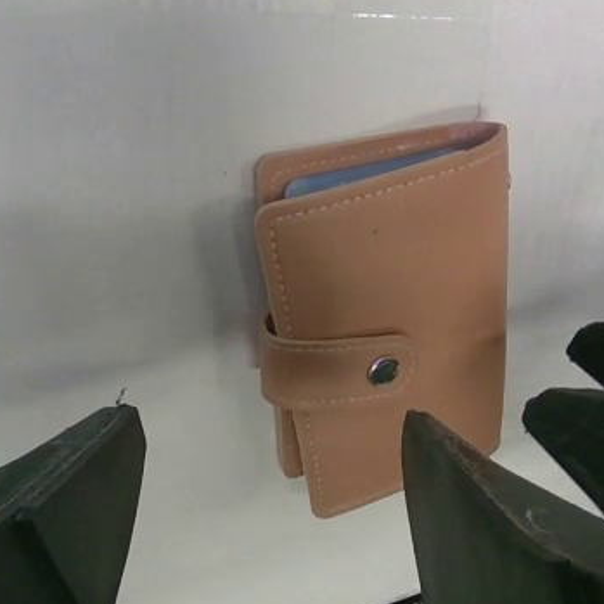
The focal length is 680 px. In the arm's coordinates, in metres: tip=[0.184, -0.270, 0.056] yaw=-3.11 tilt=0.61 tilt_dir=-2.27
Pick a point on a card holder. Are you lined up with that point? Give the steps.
Card holder: at (383, 263)
Going straight down, the gripper lands at: (206, 337)
Gap right in the picture ~ 0.043 m
Gap up in the picture ~ 0.021 m
Picture right, in the arm's axes = (cos(yaw), sin(yaw)) = (cos(-3.11), sin(-3.11)) = (-1.000, -0.032)
Picture up, in the arm's axes = (-sin(yaw), cos(yaw)) = (0.032, -1.000)
Move = gap right * picture right + gap up * picture up = 0.043 * (-1.000, -0.032) + 0.021 * (0.032, -1.000) = (-0.042, -0.022) m
Target = tip + move = (0.184, -0.270) + (-0.042, -0.022) = (0.142, -0.292) m
Length of the move = sqrt((-0.042)**2 + (-0.022)**2) = 0.047 m
Lined up (within 0.02 m)? 0.047 >= 0.02, so no
